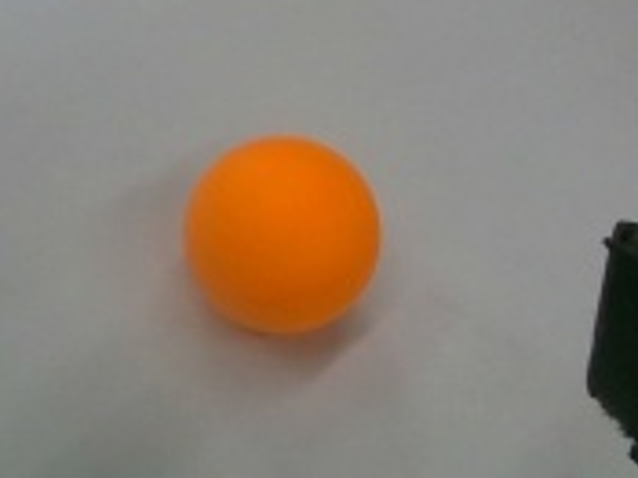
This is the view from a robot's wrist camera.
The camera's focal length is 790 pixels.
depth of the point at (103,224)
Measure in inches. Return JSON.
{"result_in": 6.9}
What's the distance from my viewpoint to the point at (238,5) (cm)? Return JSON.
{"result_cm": 22.9}
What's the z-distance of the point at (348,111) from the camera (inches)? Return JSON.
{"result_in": 8.5}
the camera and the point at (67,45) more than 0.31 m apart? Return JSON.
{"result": false}
